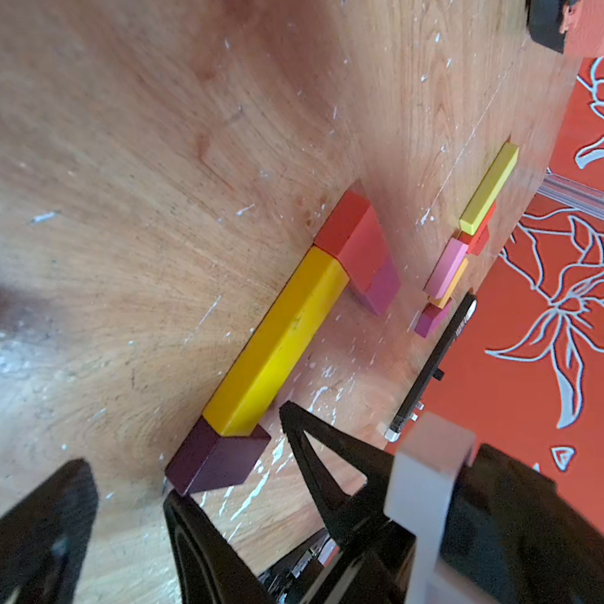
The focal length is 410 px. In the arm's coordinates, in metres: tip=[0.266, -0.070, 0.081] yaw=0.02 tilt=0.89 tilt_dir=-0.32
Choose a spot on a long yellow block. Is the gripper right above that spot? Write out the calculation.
Long yellow block: at (262, 368)
Spot straight below the gripper: (131, 325)
Error right in the picture ~ 0.042 m
Error up in the picture ~ -0.060 m
Picture right, in the arm's axes = (cos(yaw), sin(yaw)) = (cos(0.02), sin(0.02)) = (1.000, 0.020)
Picture up, in the arm's axes = (-sin(yaw), cos(yaw)) = (-0.020, 1.000)
Move = error right * picture right + error up * picture up = 0.042 * (1.000, 0.020) + (-0.060) * (-0.020, 1.000) = (0.043, -0.059) m
Goal = tip + move = (0.266, -0.070) + (0.043, -0.059) = (0.309, -0.129) m
Distance to move = sqrt(0.043**2 + (-0.059)**2) = 0.073 m
Lined up (within 0.02 m)? 0.073 >= 0.02, so no
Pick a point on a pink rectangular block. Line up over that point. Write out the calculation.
Pink rectangular block: at (451, 256)
Spot straight below the gripper: (131, 325)
Error right in the picture ~ 0.306 m
Error up in the picture ~ -0.180 m (measured in the arm's xy plane; from this camera angle, the point appears above the landing spot)
Picture right, in the arm's axes = (cos(yaw), sin(yaw)) = (cos(0.02), sin(0.02)) = (1.000, 0.020)
Picture up, in the arm's axes = (-sin(yaw), cos(yaw)) = (-0.020, 1.000)
Move = error right * picture right + error up * picture up = 0.306 * (1.000, 0.020) + (-0.180) * (-0.020, 1.000) = (0.310, -0.174) m
Goal = tip + move = (0.266, -0.070) + (0.310, -0.174) = (0.576, -0.244) m
Distance to move = sqrt(0.310**2 + (-0.174)**2) = 0.355 m
Lined up already (within 0.02 m)? 0.355 >= 0.02, so no
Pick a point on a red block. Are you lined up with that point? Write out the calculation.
Red block: at (351, 236)
Spot straight below the gripper: (131, 325)
Error right in the picture ~ 0.101 m
Error up in the picture ~ -0.022 m (measured in the arm's xy plane; from this camera angle, the point appears above the landing spot)
Picture right, in the arm's axes = (cos(yaw), sin(yaw)) = (cos(0.02), sin(0.02)) = (1.000, 0.020)
Picture up, in the arm's axes = (-sin(yaw), cos(yaw)) = (-0.020, 1.000)
Move = error right * picture right + error up * picture up = 0.101 * (1.000, 0.020) + (-0.022) * (-0.020, 1.000) = (0.101, -0.020) m
Goal = tip + move = (0.266, -0.070) + (0.101, -0.020) = (0.367, -0.090) m
Distance to move = sqrt(0.101**2 + (-0.020)**2) = 0.103 m
Lined up (within 0.02 m)? 0.103 >= 0.02, so no
